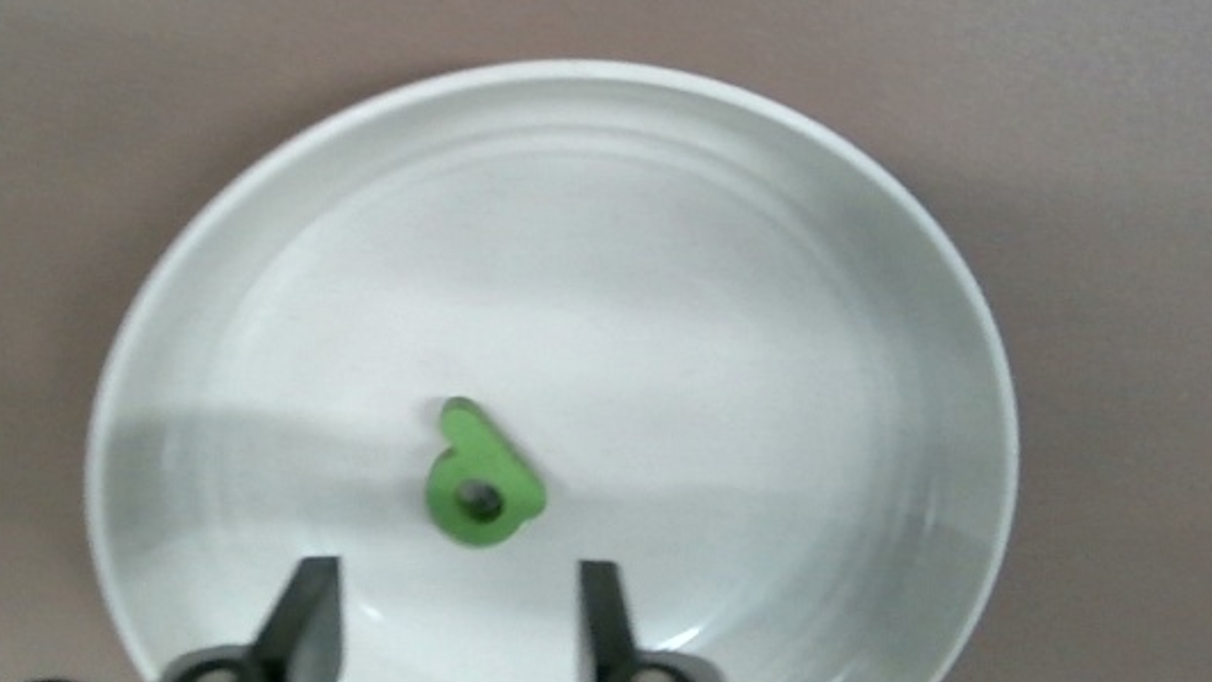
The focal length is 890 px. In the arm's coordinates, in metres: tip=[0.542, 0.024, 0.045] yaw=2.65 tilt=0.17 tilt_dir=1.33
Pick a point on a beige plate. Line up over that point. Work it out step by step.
Beige plate: pixel (927, 268)
Where the gripper would land: (464, 502)
Gap right in the image ≈ 0.096 m
Gap up in the image ≈ 0.056 m
Image right, in the arm's axes = (cos(yaw), sin(yaw)) = (cos(2.65), sin(2.65)) = (-0.882, 0.472)
Image up, in the arm's axes = (-sin(yaw), cos(yaw)) = (-0.472, -0.882)
Move = gap right * image right + gap up * image up = 0.096 * (-0.882, 0.472) + 0.056 * (-0.472, -0.882) = (-0.111, -0.004) m
New position = tip + move = (0.542, 0.024) + (-0.111, -0.004) = (0.431, 0.020) m
Distance to move = sqrt((-0.111)^2 + (-0.004)^2) = 0.111 m
Lined up to begin with (within 0.02 m)? 0.111 >= 0.02, so no
